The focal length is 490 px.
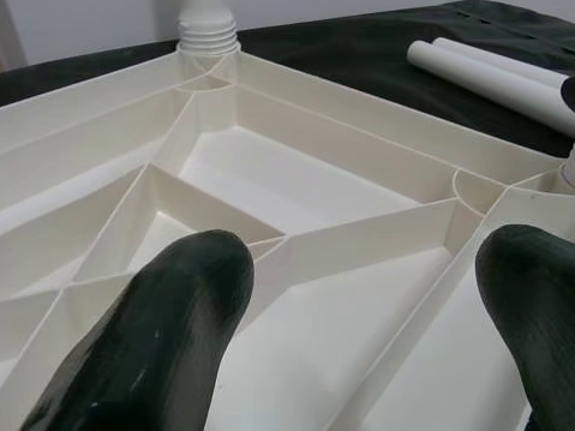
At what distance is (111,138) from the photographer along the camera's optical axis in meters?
0.33

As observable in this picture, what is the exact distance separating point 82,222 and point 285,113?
0.16 m

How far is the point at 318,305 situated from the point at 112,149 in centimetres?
18.7

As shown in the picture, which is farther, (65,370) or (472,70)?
(472,70)

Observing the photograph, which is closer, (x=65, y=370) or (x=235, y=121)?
(x=65, y=370)

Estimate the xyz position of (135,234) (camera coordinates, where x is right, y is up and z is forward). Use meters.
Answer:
(-0.074, -0.009, 0.243)

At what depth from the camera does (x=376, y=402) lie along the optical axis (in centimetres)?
18.1

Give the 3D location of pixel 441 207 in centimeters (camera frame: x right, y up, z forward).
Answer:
(7.9, 0.4, 24.8)

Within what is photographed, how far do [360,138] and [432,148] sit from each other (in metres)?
0.04

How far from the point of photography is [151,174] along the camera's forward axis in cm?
25.6

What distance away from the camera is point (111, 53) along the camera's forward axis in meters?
0.45

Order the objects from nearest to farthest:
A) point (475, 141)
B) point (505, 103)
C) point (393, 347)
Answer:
1. point (393, 347)
2. point (475, 141)
3. point (505, 103)

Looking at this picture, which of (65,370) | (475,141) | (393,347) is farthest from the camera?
(475,141)

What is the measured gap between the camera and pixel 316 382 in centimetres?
18.8

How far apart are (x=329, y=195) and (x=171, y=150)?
10.5 cm

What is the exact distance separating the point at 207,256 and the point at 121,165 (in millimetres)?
264

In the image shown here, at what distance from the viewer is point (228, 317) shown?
0.09m

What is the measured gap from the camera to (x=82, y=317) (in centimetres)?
18.4

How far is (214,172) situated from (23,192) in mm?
110

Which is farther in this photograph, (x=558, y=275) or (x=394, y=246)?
(x=394, y=246)

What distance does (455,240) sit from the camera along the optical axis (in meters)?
0.25

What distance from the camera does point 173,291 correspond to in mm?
73

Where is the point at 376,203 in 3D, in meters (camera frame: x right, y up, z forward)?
(0.053, 0.007, 0.291)
